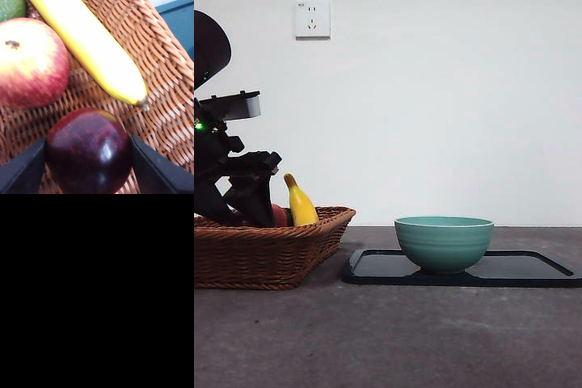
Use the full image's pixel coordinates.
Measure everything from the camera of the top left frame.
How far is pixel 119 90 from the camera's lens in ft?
0.495

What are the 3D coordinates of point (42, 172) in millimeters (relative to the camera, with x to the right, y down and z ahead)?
(-32, 45, 108)

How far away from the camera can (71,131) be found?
0.104 m

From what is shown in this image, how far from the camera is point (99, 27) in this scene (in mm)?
166

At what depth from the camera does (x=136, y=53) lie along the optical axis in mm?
175

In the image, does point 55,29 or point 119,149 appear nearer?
point 119,149

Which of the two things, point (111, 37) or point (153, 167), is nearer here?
point (153, 167)

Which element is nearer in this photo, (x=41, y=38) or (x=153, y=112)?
(x=41, y=38)

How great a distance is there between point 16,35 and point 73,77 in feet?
0.240

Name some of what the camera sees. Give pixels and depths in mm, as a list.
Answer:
- plum (88, 150): 98 mm
- banana (94, 48): 157 mm

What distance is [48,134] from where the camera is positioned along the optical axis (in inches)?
4.53

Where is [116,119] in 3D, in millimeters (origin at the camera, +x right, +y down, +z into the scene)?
(12, 15, 117)

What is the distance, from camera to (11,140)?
0.547ft

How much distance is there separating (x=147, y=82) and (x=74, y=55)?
7.2cm

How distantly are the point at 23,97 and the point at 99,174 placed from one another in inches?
2.92

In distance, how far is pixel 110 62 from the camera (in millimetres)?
153

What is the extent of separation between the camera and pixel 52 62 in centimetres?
13.2

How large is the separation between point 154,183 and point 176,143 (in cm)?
8.5
